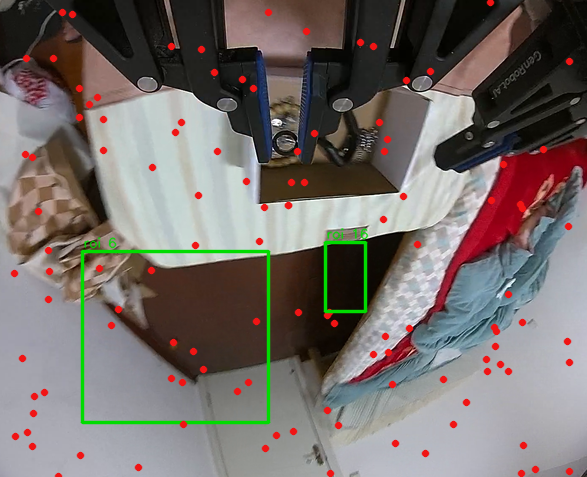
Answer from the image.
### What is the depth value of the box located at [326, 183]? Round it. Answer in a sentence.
It's roughly 11in from the lens.

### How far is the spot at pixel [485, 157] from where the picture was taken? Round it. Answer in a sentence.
It's roughly 5in from the lens.

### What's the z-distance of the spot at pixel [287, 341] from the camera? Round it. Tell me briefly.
73in, roughly.

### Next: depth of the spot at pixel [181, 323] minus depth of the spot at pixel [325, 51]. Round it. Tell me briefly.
Around 49in deeper.

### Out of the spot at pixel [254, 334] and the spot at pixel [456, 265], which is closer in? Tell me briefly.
The spot at pixel [456, 265], it seems.

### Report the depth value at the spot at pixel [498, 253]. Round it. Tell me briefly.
About 25in.

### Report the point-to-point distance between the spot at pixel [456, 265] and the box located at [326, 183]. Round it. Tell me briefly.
Estimated: 21in.

